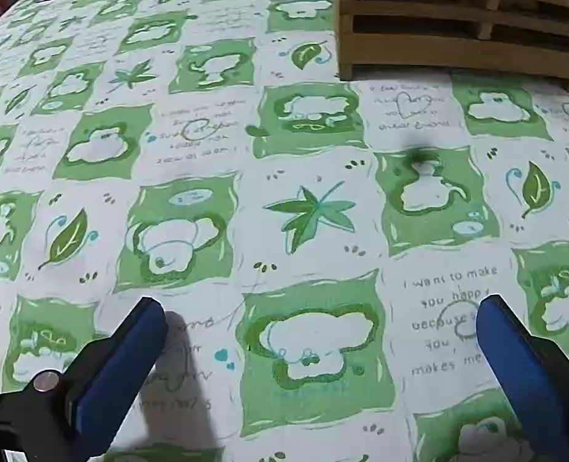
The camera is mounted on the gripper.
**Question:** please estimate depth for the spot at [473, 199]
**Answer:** Depth: 130 millimetres.

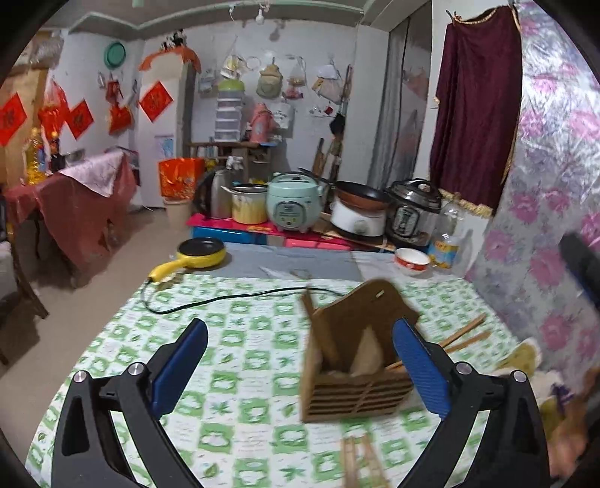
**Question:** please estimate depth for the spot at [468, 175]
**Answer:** Depth: 712 millimetres.

